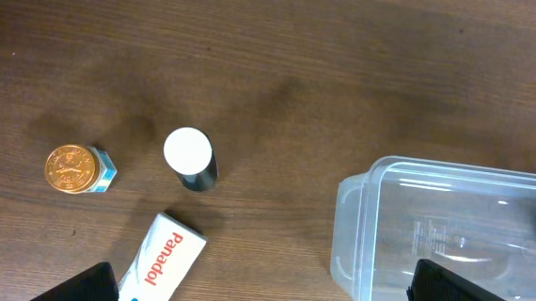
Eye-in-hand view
If you swept your gaze across the photo from one side edge to the other, which edge, right or left, should you start from to reach the white Panadol box at x=158, y=273 as early as possible?
left
Would cropping away the left half of the photo leave the gold-topped tin at x=76, y=169 in it?
no
